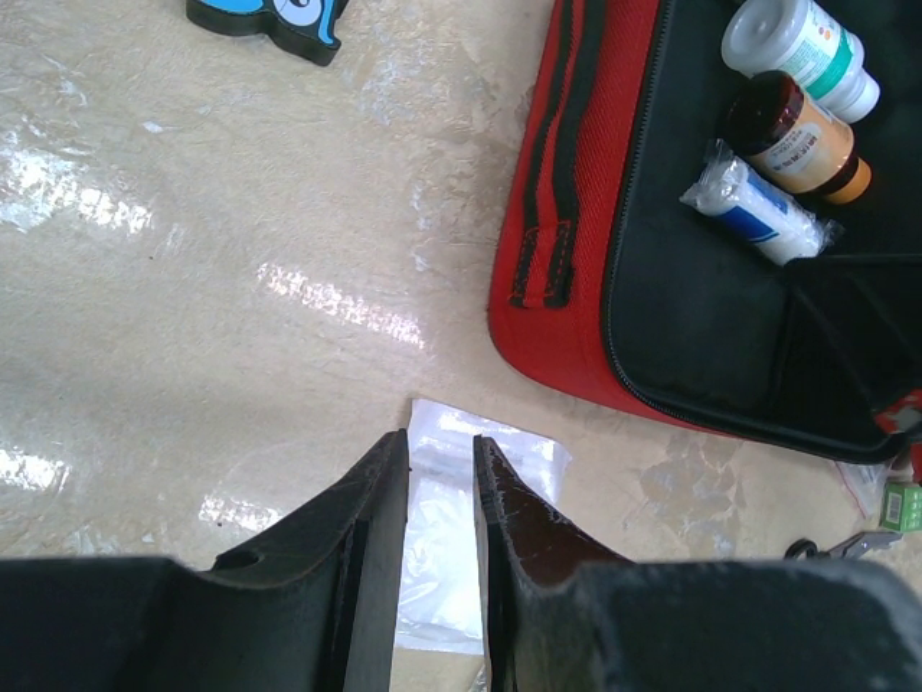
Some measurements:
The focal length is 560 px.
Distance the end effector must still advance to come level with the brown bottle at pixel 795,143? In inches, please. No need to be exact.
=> 8 inches forward.
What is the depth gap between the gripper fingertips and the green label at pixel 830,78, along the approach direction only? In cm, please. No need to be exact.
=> Estimated 24 centimeters.
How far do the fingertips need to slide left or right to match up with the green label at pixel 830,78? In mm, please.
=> 210 millimeters right, roughly.
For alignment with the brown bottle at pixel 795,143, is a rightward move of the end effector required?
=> Yep.
